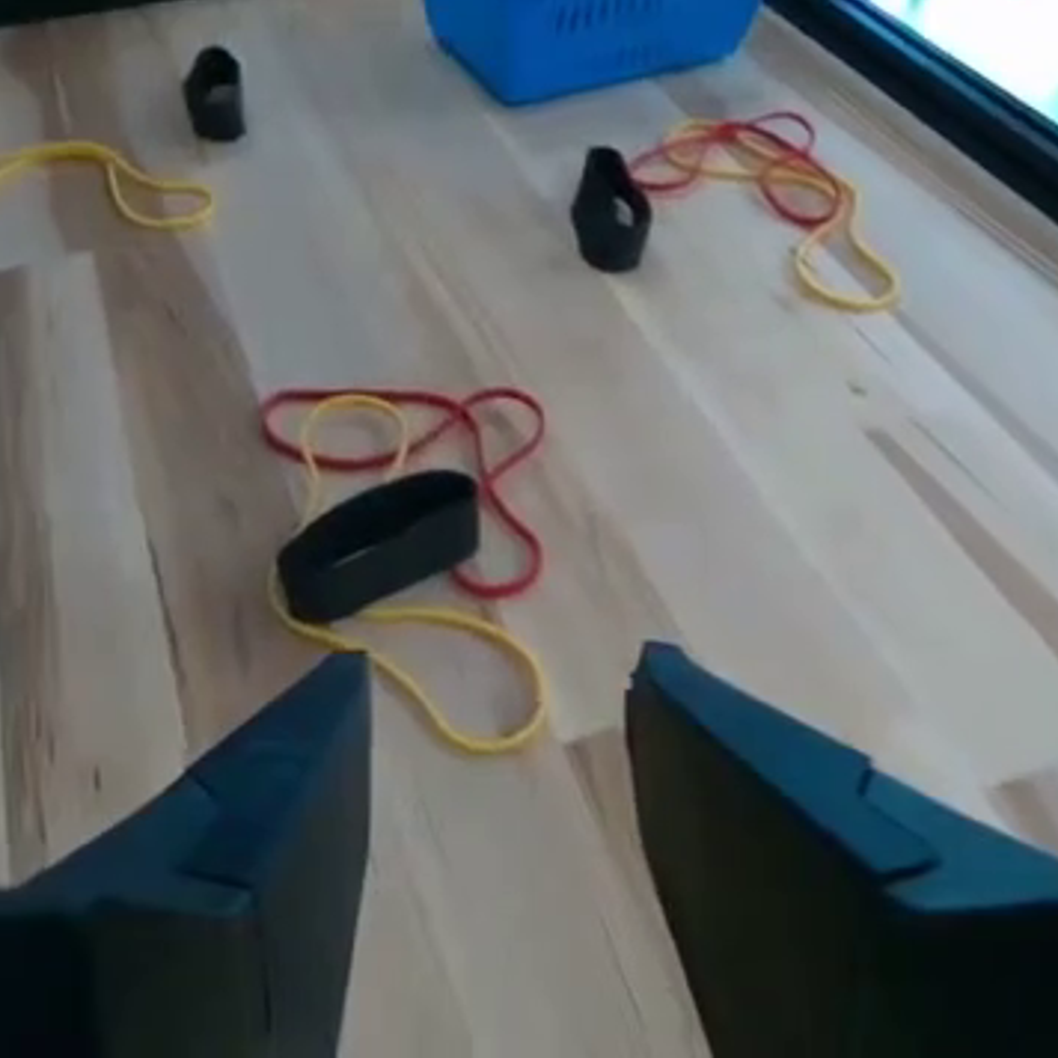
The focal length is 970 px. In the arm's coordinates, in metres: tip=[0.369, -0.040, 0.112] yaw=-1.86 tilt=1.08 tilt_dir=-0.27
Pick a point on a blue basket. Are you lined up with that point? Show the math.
Blue basket: at (551, 43)
Going straight down, the gripper lands at: (482, 998)
Gap right in the picture ≈ 0.042 m
Gap up in the picture ≈ 0.372 m
Picture right, in the arm's axes = (cos(yaw), sin(yaw)) = (cos(-1.86), sin(-1.86)) = (-0.285, -0.958)
Picture up, in the arm's axes = (-sin(yaw), cos(yaw)) = (0.958, -0.285)
Move = gap right × picture right + gap up × picture up = 0.042 × (-0.285, -0.958) + 0.372 × (0.958, -0.285) = (0.344, -0.146) m
Goal = tip + move = (0.369, -0.040) + (0.344, -0.146) = (0.713, -0.186) m
Length of the move = √(0.344² + (-0.146)²) = 0.374 m
Lined up (within 0.02 m)? 0.374 ≥ 0.02, so no
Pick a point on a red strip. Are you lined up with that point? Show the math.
Red strip: at (411, 399)
Going straight down, the gripper lands at: (482, 998)
Gap right in the picture ≈ -0.017 m
Gap up in the picture ≈ 0.180 m
Picture right, in the arm's axes = (cos(yaw), sin(yaw)) = (cos(-1.86), sin(-1.86)) = (-0.285, -0.958)
Picture up, in the arm's axes = (-sin(yaw), cos(yaw)) = (0.958, -0.285)
Move = gap right × picture right + gap up × picture up = -0.017 × (-0.285, -0.958) + 0.180 × (0.958, -0.285) = (0.177, -0.035) m
Goal = tip + move = (0.369, -0.040) + (0.177, -0.035) = (0.546, -0.075) m
Length of the move = √(0.177² + (-0.035)²) = 0.180 m
Lined up (within 0.02 m)? 0.180 ≥ 0.02, so no
